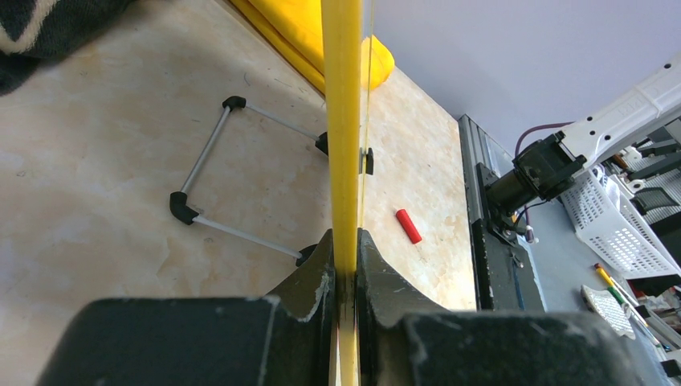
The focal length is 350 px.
Is it the point at (618,238) or the point at (249,267) that's farther from the camera? -> The point at (618,238) is the more distant one.
How far is the point at (541,147) from me, looking through this camera? A rough figure will do. -> 53 cm.
how far the point at (408,120) from the point at (20,175)
A rough figure will do. -> Straight line: 53 cm.
Depth-wise, the point at (256,117) or the point at (20,175): which comes first? -> The point at (20,175), I think.
How much distance separates the camera from the point at (408,120)? A rough figure will do. -> The depth is 61 cm.
I'd like the distance from the camera to the point at (573,295). A rough figure will do. -> I'd estimate 61 cm.
